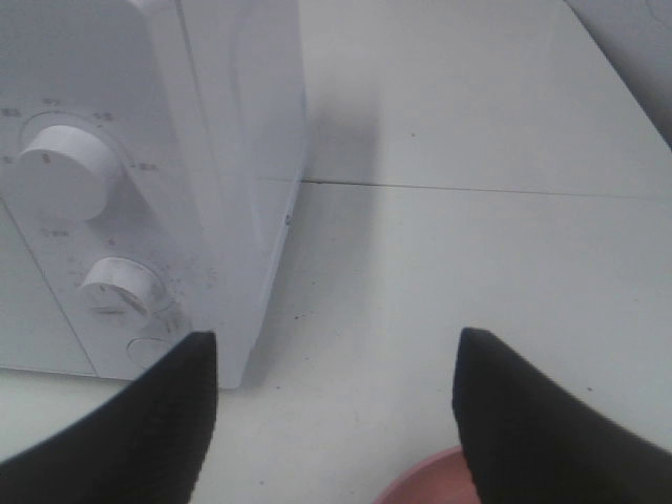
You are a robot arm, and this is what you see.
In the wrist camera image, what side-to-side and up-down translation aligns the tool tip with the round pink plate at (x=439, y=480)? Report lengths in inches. Right: 2.3 in and down: 6.0 in.
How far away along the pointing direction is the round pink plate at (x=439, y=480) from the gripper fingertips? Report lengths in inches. Approx. 4.5 in.
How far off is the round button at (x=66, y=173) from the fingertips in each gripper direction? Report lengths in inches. Left: 4.1 in, up: 0.8 in and forward: 4.1 in.
